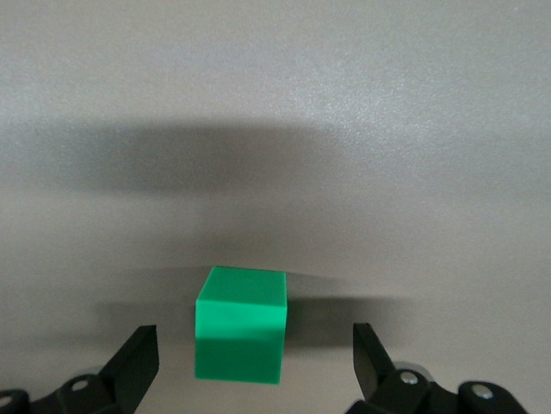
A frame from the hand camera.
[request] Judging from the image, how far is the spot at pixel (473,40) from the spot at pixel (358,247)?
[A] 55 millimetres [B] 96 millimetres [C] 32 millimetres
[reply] B
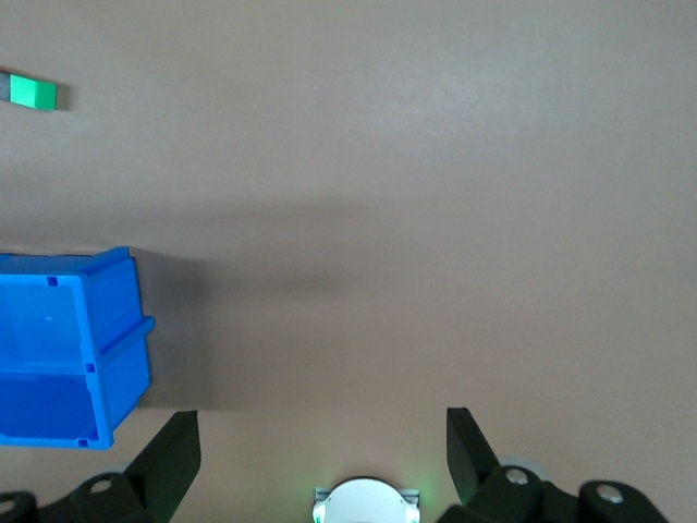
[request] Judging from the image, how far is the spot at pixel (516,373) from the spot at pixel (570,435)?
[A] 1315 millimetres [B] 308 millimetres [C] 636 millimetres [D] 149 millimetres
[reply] D
